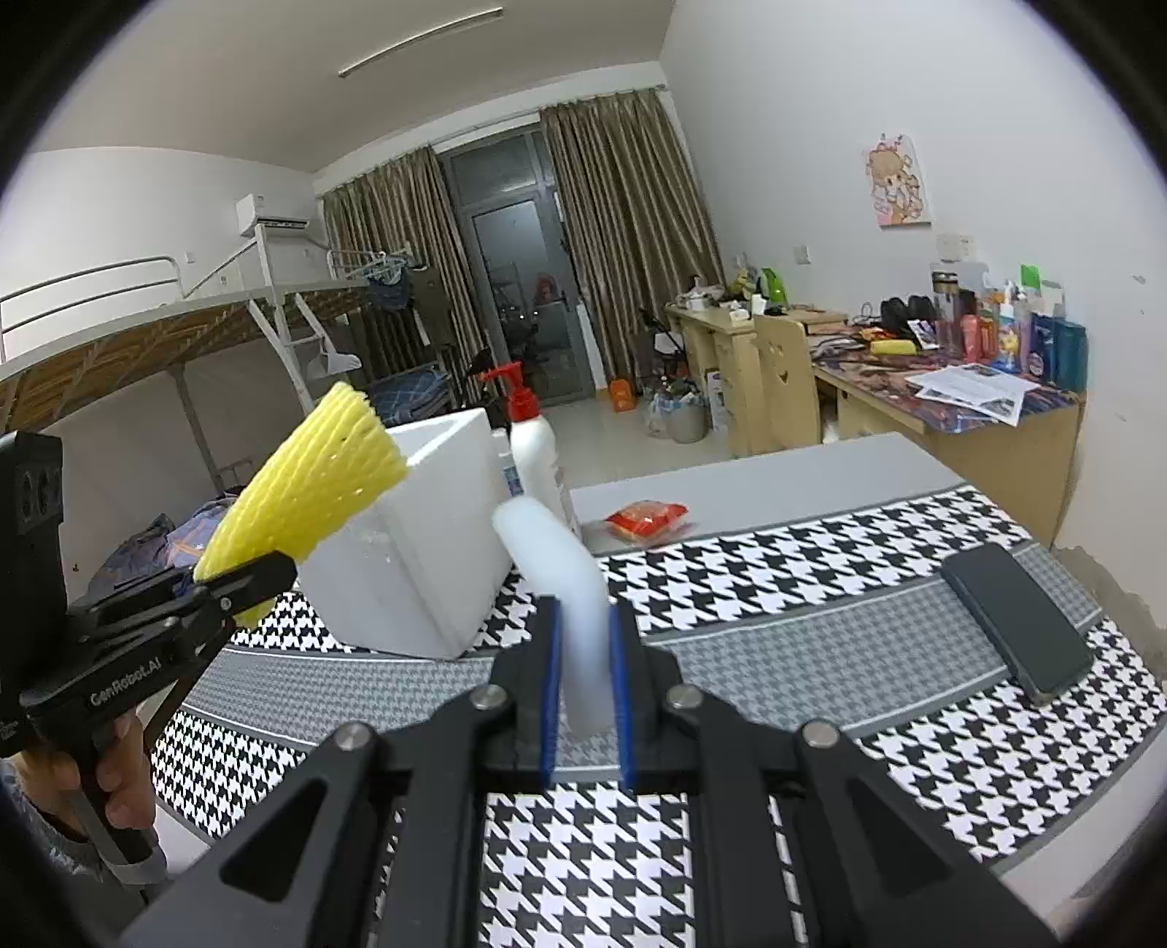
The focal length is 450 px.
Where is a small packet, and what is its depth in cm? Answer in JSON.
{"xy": [642, 521], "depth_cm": 43.6}
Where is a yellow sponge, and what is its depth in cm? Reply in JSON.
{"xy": [338, 462], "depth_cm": 16.7}
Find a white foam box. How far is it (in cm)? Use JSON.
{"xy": [411, 577], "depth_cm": 30.5}
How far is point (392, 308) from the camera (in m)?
2.67
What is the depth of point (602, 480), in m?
2.42
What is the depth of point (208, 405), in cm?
199.5
